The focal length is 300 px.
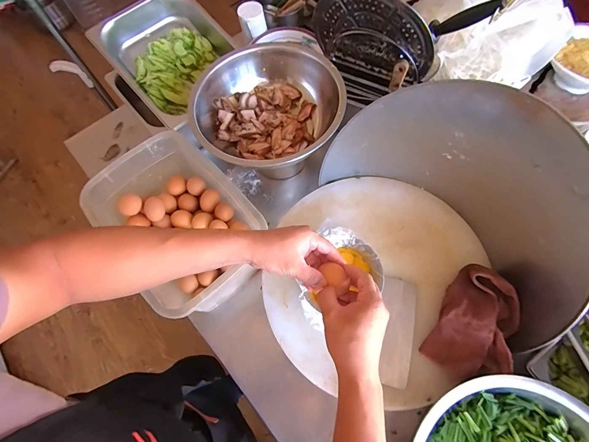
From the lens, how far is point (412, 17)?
59.3 centimetres

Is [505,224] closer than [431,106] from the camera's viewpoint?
No

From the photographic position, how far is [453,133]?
53.8 cm

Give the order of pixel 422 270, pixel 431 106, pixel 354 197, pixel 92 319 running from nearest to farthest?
1. pixel 431 106
2. pixel 422 270
3. pixel 354 197
4. pixel 92 319

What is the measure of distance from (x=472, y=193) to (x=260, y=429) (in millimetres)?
1194

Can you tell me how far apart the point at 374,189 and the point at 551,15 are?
46.2 cm

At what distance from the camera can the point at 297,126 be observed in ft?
2.25

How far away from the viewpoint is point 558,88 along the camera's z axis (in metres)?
0.78

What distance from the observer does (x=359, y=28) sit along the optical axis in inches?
26.54

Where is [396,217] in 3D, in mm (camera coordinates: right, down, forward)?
(229, -8, 684)

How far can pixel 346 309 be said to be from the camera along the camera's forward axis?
1.253 feet

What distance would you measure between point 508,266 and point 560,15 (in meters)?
0.49

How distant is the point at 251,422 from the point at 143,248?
3.758 feet

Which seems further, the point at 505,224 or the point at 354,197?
the point at 354,197

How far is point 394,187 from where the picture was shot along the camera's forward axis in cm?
71.7

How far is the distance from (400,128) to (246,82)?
0.37 m

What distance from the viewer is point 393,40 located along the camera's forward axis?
2.151 ft

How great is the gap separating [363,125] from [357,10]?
25.9cm

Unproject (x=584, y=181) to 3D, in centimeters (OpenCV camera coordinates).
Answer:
(38.6, -5.3, 40.5)

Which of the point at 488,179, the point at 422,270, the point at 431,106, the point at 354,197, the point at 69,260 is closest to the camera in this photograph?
the point at 69,260

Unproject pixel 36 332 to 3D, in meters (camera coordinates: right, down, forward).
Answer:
(-1.180, 0.511, 1.391)

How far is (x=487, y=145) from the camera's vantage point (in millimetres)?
516

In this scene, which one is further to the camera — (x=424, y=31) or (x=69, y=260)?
(x=424, y=31)
